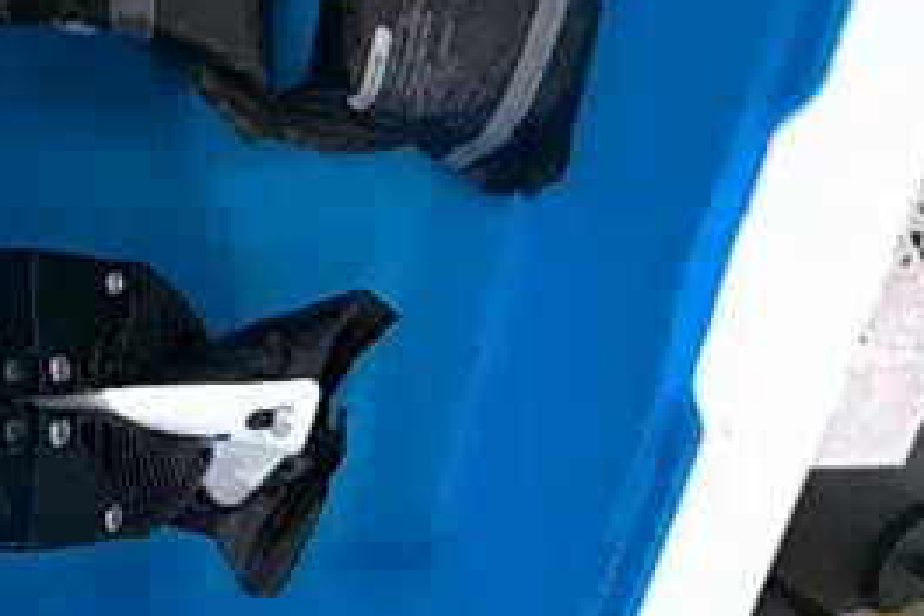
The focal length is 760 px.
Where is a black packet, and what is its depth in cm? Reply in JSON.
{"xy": [446, 61], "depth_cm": 17.5}
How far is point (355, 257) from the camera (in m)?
0.232
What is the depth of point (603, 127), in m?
0.218
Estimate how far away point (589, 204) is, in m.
0.223
